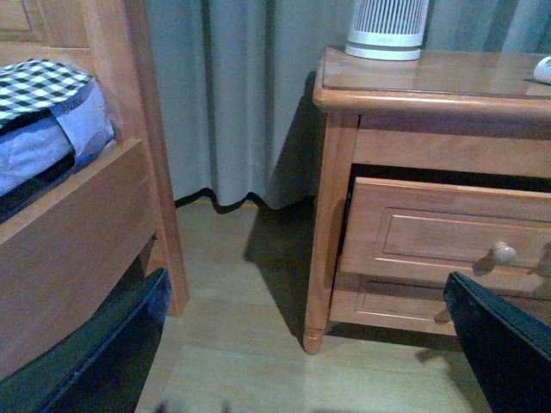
In gripper-forward terms, how far away is the nightstand at (331,215) from the tips (cm)?
30.3
How far to the side of the end effector does the nightstand at (331,215) lie (cm)?
right 6.5
